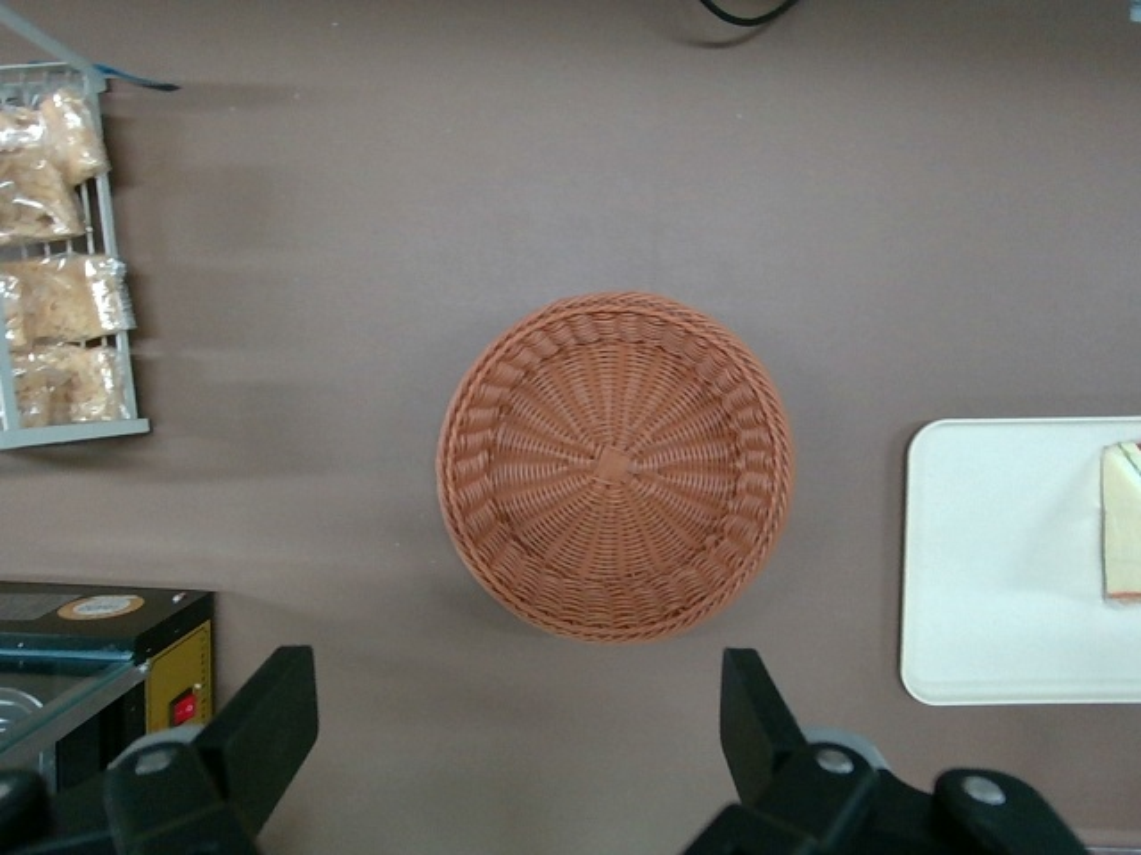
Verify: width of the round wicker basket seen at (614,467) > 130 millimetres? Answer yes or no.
yes

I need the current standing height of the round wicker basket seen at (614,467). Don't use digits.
fifty-eight millimetres

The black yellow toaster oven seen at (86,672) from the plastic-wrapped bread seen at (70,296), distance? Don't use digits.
three hundred millimetres

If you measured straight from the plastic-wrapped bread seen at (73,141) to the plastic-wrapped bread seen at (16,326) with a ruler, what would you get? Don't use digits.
one hundred fifty-nine millimetres

